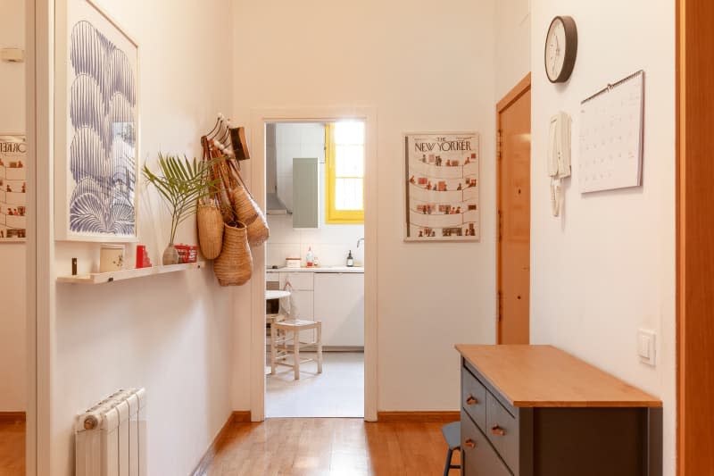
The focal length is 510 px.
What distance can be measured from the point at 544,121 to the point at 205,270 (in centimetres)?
197

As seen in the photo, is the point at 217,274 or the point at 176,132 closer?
the point at 176,132

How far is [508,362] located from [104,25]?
5.93ft

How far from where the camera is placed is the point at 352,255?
6.22 m

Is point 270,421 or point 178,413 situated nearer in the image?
point 178,413

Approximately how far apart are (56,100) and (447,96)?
2.73m

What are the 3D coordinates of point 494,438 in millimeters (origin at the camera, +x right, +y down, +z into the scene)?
(441, 643, 1618)

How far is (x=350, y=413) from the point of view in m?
3.78

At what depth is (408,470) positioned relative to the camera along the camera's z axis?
2.85 m

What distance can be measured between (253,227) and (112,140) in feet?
4.60

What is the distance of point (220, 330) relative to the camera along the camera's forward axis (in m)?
3.29

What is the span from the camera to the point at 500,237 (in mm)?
3523

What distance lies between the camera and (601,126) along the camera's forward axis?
66.1 inches

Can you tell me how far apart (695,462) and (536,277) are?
1122 millimetres

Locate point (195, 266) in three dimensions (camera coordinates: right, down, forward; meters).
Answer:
(-0.76, 0.13, 2.38)

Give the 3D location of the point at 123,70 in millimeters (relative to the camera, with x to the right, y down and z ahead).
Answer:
(-850, -608, 1841)

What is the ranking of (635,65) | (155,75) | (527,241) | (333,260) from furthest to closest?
(333,260) → (527,241) → (155,75) → (635,65)

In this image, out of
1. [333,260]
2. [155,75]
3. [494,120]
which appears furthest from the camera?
[333,260]

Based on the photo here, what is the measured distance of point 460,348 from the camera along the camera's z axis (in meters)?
2.08

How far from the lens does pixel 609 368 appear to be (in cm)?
164

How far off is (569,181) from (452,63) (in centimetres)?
197

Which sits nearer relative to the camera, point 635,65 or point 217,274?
point 635,65

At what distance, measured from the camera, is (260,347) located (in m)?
3.62
